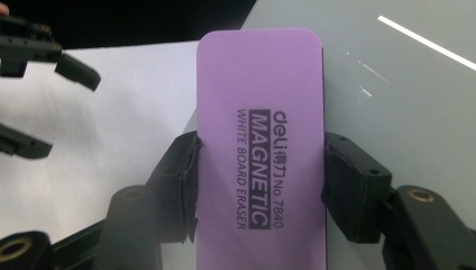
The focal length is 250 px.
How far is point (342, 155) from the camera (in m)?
0.076
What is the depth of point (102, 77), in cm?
35.0
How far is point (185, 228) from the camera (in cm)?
7.1
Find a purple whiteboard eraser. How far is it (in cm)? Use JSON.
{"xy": [262, 209], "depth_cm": 8.4}
